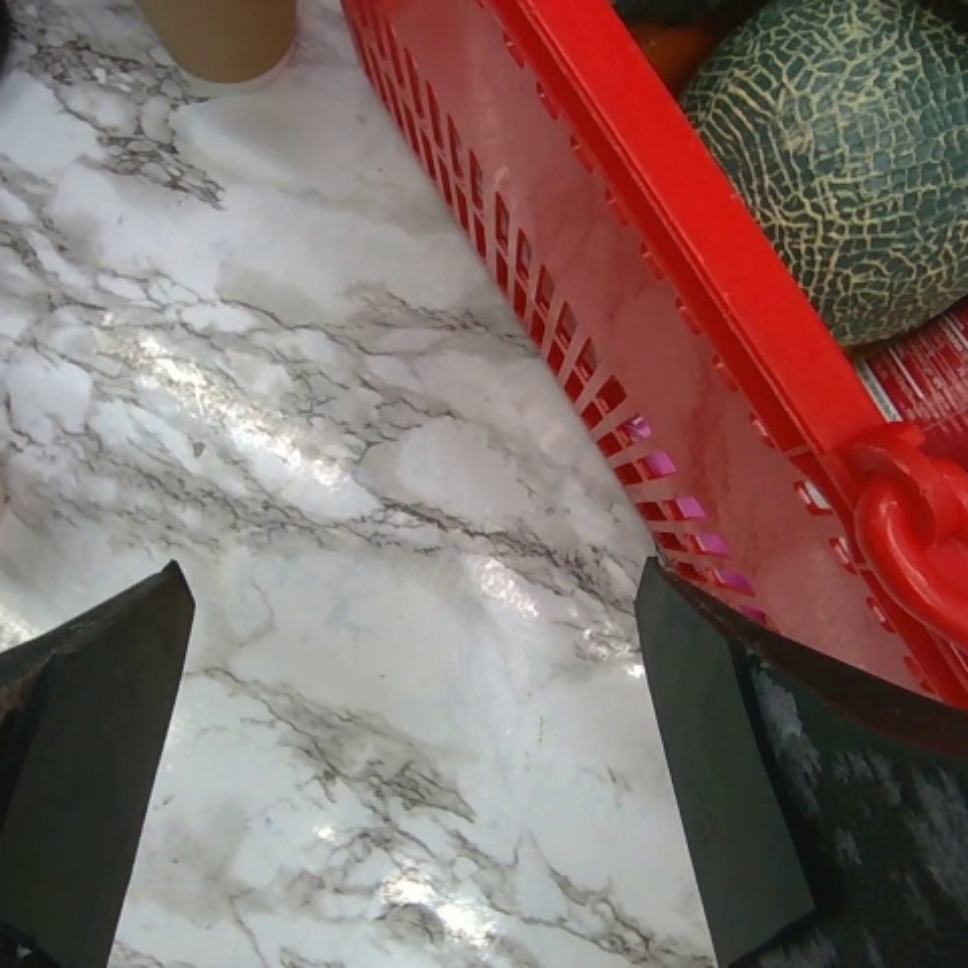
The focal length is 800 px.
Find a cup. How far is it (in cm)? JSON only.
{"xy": [228, 41], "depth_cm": 34.5}
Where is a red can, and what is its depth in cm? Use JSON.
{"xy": [964, 378], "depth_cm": 27.6}
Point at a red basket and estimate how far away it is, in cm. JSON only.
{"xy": [708, 428], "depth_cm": 20.7}
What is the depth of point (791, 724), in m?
0.086
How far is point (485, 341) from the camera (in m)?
0.378
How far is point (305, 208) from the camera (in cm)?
38.3
